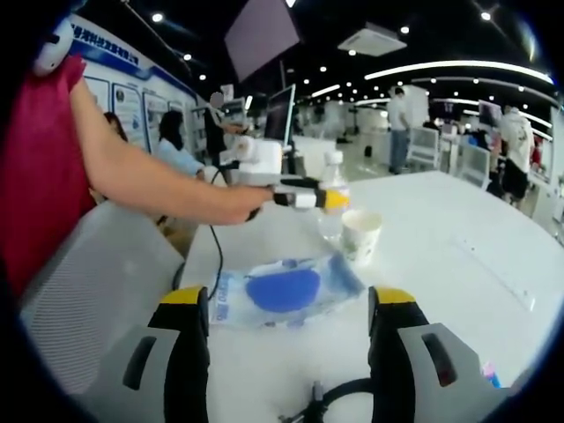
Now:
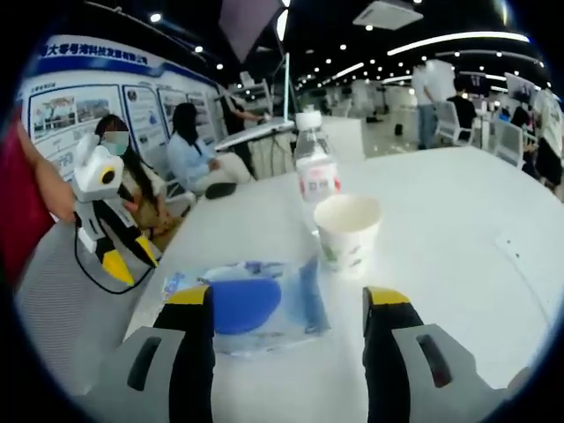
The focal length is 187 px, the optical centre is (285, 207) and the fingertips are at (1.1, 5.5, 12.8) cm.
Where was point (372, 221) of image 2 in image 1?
[379, 225]
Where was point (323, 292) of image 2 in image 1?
[353, 270]
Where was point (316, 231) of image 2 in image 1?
[333, 234]
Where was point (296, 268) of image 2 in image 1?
[325, 260]
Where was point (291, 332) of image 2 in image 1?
[338, 299]
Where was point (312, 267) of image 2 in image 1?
[339, 257]
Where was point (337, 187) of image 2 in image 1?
[347, 204]
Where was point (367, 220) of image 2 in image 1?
[375, 224]
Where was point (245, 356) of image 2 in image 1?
[304, 321]
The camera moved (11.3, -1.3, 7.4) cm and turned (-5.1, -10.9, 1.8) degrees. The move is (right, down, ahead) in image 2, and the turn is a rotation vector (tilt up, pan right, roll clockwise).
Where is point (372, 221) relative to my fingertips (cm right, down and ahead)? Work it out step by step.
Match in image 1: (379, 225)
Lens distortion: too large to triangulate
Depth ~ 16.2 cm
Right of the camera ~ 8.1 cm
Down from the camera ~ 1.3 cm
From the fingertips = (right, down, depth) - fingertips = (8.1, 1.3, 16.2) - (1.1, 5.5, 12.8) = (7.0, -4.2, 3.4) cm
Between the fingers? no
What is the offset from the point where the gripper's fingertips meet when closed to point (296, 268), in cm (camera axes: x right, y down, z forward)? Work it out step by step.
Match in image 1: (325, 260)
Lens distortion: small
Without the rotation = (325, 260) rotated by (5.1, 10.9, -1.8) degrees = (364, 243)
Parallax in x = 364 - 296 = 68 px
Pixels from centre = 364 - 285 = 79 px
Depth = (focal length * move right - pixels from centre * move ahead) / parallax = (187 * 11.3 - 79 * 7.4) / 68 = (2113.1 - 584.6) / 68 = 1528.5 / 68 = 22.5 cm
Right of the camera ~ 1.3 cm
Down from the camera ~ 7.5 cm
From the fingertips = (right, down, depth) - fingertips = (1.3, 7.5, 22.5) - (1.1, 5.5, 12.8) = (0.2, 2.0, 9.7) cm
Between the fingers? no
